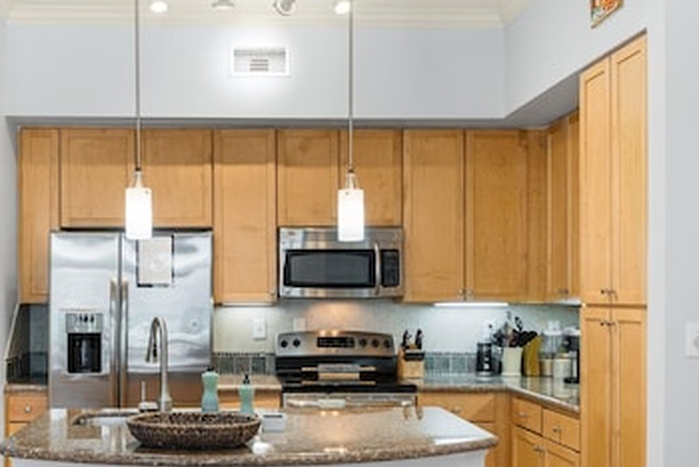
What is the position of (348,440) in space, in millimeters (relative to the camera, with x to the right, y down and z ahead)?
(-5, 638, 2445)

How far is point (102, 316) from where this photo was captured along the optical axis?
4.02 metres

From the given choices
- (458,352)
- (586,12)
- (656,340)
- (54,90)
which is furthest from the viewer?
(458,352)

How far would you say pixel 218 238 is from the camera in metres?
4.53

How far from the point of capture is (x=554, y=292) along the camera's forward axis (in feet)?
14.9

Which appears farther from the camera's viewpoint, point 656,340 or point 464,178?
point 464,178

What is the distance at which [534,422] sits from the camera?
4066mm

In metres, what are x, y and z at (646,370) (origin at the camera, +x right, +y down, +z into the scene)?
(1.06, 0.50, 3.01)

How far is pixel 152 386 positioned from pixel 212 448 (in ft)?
6.20

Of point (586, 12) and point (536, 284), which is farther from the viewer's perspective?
point (536, 284)

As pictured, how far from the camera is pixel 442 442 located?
2463 mm

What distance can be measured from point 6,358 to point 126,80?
1634mm

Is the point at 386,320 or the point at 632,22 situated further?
the point at 386,320

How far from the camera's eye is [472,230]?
4.74 metres

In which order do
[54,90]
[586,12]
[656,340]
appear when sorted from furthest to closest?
[54,90] > [586,12] > [656,340]

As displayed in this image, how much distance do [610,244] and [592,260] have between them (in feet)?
0.54

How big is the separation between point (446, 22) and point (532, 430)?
7.36ft

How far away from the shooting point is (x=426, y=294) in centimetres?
469

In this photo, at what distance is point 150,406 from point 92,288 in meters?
1.43

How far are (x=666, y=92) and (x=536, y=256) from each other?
73.5 inches

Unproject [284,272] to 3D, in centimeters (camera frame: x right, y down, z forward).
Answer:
(-37, 22, 454)

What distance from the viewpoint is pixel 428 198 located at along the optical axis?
4.73m

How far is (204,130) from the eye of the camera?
15.0 ft
